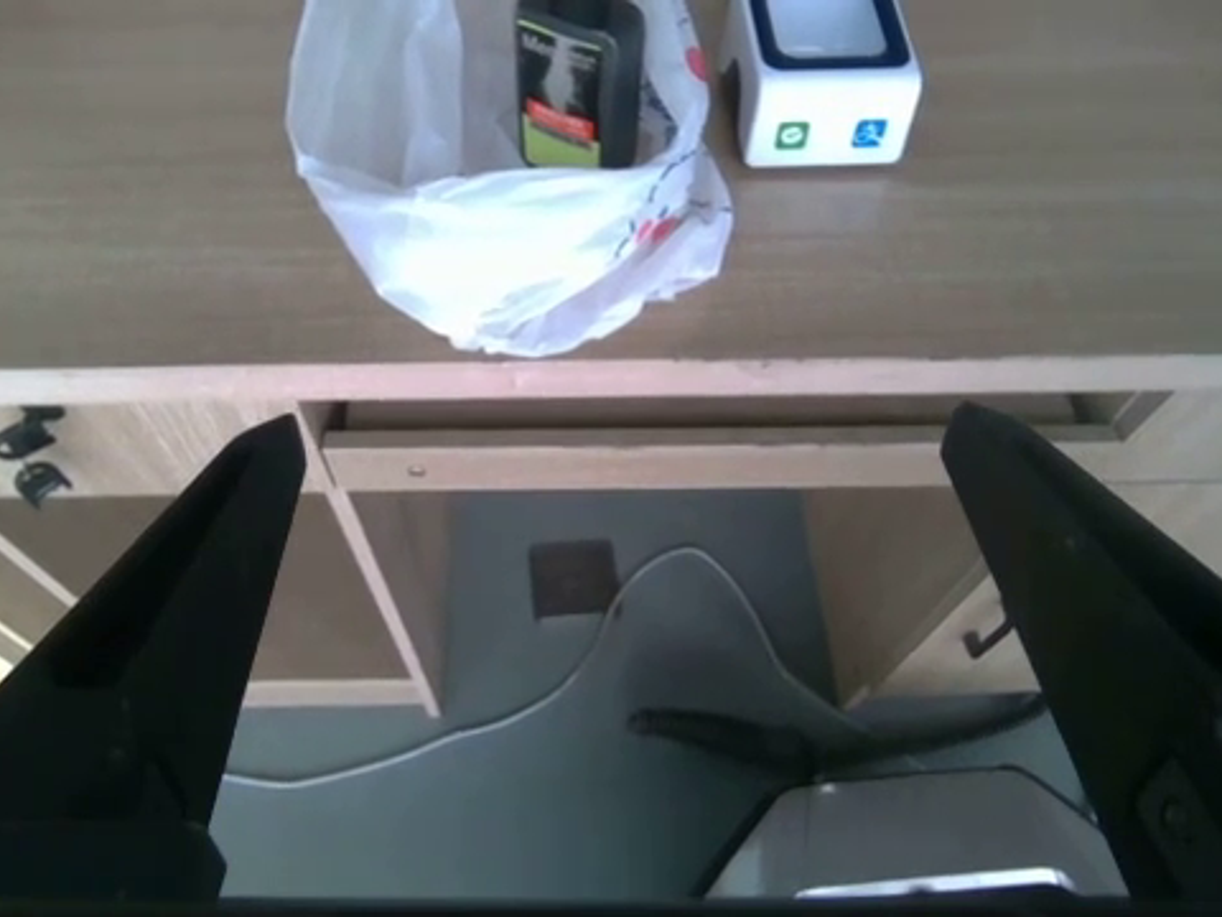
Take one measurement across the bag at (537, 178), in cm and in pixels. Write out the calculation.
Physical size ~ 21.4 cm
Edges: (306, 178), (721, 178)
Size in the image = 721 - 306 = 415 px
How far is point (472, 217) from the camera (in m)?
0.36
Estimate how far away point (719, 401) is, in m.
0.50
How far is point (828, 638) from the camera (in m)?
1.04
